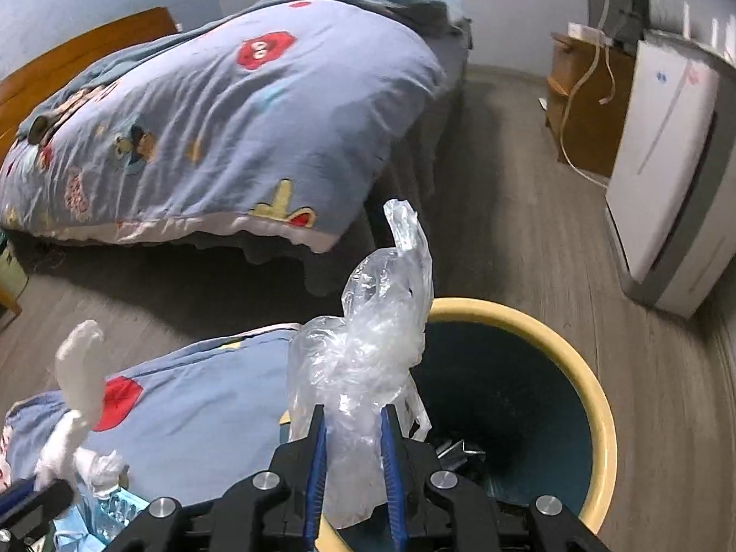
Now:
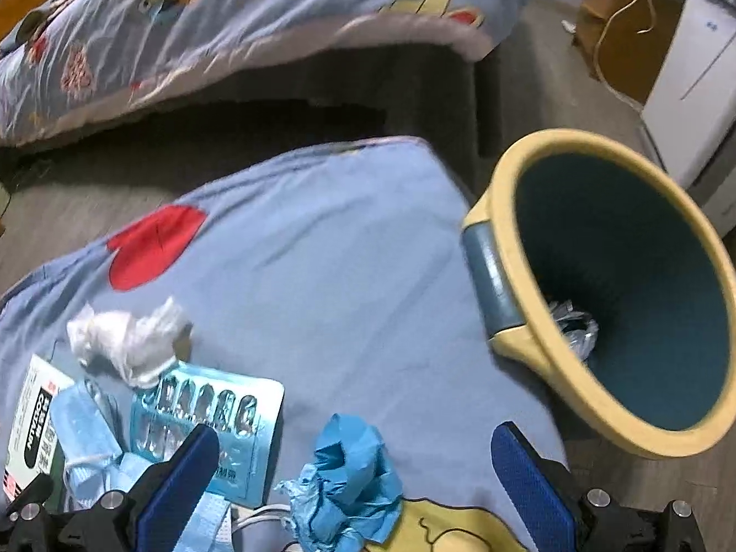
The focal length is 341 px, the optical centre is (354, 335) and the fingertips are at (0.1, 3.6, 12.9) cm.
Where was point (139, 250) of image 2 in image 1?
[103, 406]
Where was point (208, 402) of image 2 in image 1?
[133, 515]
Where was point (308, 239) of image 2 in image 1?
[196, 419]
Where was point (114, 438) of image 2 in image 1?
[84, 523]
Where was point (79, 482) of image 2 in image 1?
[62, 544]
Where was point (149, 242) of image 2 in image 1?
[109, 402]
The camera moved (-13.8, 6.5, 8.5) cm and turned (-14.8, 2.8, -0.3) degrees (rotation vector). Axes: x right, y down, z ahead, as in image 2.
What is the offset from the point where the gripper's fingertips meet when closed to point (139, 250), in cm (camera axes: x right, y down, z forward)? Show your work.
Same point in image 1: (103, 406)
Lens distortion: too large to triangulate
Depth: about 21.4 cm
Right of the camera: about -16.3 cm
Down from the camera: about -6.4 cm
From the fingertips = (right, down, depth) - fingertips = (-16.3, -6.4, 21.4) - (0.1, 3.6, 12.9) = (-16.4, -10.0, 8.5) cm
Between the fingers? no
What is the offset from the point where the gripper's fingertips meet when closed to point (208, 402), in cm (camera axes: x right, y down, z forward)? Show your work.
Same point in image 1: (133, 515)
Lens distortion: too large to triangulate
Depth: about 17.3 cm
Right of the camera: about -8.0 cm
Down from the camera: about 3.7 cm
From the fingertips = (right, down, depth) - fingertips = (-8.0, 3.7, 17.3) - (0.1, 3.6, 12.9) = (-8.1, 0.1, 4.4) cm
Between the fingers? no
